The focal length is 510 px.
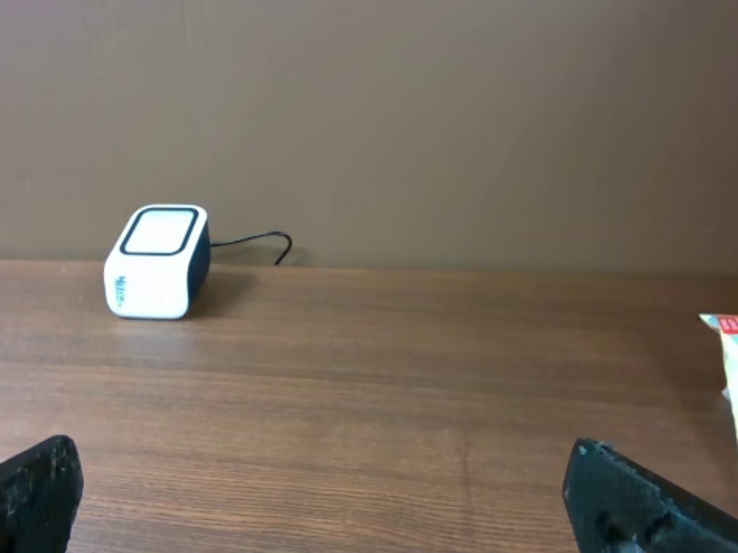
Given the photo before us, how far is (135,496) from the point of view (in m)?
0.307

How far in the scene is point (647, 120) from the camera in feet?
1.870

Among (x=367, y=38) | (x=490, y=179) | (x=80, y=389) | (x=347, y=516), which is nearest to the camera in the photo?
(x=347, y=516)

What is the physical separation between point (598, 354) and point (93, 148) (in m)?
0.603

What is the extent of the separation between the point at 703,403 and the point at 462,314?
0.210 m

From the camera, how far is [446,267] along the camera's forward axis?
2.110 ft

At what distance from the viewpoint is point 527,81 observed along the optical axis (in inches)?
21.90

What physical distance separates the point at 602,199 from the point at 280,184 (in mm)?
376

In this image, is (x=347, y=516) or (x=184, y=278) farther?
(x=184, y=278)

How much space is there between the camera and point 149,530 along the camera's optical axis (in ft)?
0.937

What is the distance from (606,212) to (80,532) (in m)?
0.599

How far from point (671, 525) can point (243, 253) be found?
2.002ft

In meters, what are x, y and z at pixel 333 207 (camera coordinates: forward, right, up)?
(0.615, -0.045, 0.084)

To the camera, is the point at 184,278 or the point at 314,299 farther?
the point at 314,299

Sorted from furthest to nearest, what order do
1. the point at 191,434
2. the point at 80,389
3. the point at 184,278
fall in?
1. the point at 184,278
2. the point at 80,389
3. the point at 191,434

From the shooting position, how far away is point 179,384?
409mm

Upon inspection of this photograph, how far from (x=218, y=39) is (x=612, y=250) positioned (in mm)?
520

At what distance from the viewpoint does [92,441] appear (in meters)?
0.346

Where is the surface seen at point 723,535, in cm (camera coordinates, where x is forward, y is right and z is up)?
(6.4, 4.3, -3.1)

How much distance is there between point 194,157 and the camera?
0.596 meters

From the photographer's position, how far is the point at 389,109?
1.869ft

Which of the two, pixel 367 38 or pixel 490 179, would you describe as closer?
pixel 367 38

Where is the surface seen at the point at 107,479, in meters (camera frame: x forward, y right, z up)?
(0.317, -0.172, -0.134)
